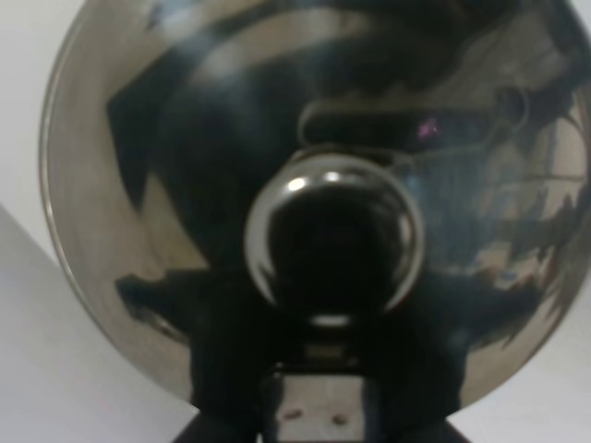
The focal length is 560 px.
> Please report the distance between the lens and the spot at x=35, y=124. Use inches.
Around 13 in.
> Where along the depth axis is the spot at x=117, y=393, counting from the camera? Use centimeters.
About 38 cm.
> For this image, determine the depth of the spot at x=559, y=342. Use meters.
0.25 m or so.
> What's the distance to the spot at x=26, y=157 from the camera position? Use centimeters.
Estimated at 35 cm.
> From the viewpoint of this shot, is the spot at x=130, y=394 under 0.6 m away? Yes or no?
yes
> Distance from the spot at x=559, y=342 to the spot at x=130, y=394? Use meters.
approx 0.27 m
